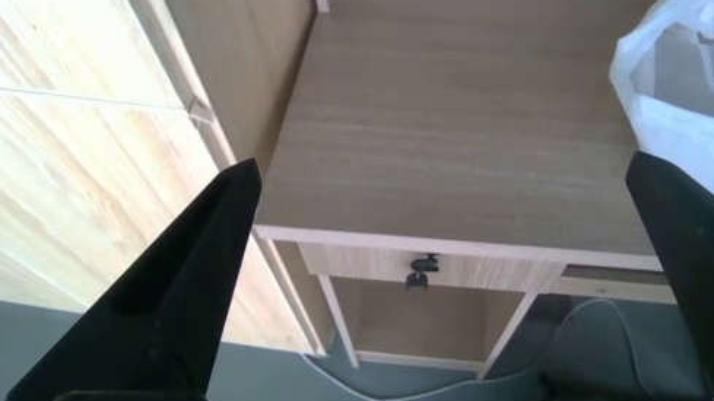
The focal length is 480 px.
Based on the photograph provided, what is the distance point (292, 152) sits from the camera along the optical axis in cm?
52.1

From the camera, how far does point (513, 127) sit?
0.525m

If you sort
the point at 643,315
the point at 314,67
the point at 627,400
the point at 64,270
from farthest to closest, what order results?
the point at 643,315
the point at 627,400
the point at 64,270
the point at 314,67

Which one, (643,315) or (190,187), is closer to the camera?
(190,187)

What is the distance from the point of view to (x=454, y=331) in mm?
1003

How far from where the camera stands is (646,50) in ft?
1.564

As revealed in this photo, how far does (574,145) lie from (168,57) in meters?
0.402

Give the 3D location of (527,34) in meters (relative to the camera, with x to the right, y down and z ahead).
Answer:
(0.221, -0.216, 0.609)

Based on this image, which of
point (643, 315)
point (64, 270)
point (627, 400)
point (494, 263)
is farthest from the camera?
point (643, 315)

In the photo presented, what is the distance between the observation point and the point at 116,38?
0.356 m

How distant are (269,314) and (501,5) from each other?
620 mm

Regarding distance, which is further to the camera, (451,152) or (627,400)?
(627,400)

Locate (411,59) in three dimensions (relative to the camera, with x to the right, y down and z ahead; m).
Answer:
(0.066, -0.174, 0.592)

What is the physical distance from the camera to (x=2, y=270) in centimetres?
100.3

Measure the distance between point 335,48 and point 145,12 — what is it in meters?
0.298

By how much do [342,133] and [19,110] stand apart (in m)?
0.296

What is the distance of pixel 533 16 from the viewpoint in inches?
24.68

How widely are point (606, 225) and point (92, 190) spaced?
55.2 centimetres

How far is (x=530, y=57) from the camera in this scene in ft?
1.919

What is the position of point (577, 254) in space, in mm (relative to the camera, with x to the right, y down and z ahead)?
(206, 51, 440)

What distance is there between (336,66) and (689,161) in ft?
1.278

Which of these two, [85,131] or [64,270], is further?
[64,270]

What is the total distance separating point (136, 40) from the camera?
1.159 ft
